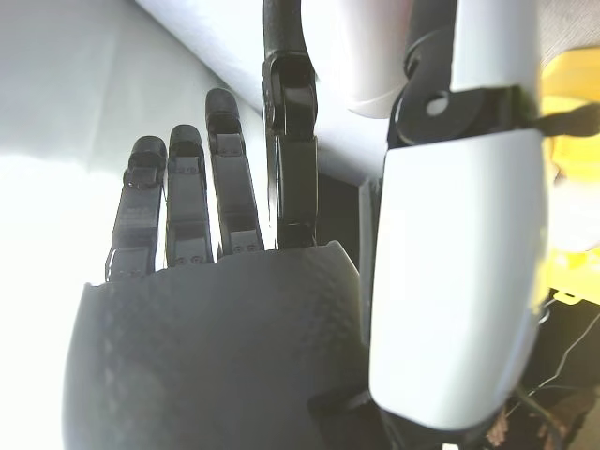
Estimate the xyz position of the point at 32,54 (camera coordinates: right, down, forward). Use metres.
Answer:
(-0.188, -0.130, 0.193)

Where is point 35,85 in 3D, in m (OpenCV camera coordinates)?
(-0.190, -0.111, 0.199)

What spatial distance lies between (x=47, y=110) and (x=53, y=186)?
58 mm

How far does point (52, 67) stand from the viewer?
20.4 centimetres

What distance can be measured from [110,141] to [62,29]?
0.275 ft

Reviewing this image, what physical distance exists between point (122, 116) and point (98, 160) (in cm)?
4.3

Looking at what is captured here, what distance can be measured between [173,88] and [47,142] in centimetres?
12.4

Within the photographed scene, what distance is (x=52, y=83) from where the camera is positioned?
8.12 inches

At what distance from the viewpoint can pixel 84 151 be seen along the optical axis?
0.238 meters

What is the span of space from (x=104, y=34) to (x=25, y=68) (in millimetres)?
64

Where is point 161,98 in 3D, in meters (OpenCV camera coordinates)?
(-0.133, -0.136, 0.279)

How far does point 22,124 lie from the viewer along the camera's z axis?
199 mm

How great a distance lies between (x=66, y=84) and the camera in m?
0.213

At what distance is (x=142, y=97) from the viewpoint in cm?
26.3

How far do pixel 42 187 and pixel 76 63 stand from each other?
0.323 feet

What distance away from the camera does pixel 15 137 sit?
0.652ft

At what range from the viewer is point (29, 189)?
0.218 m

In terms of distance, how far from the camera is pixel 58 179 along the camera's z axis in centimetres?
23.1
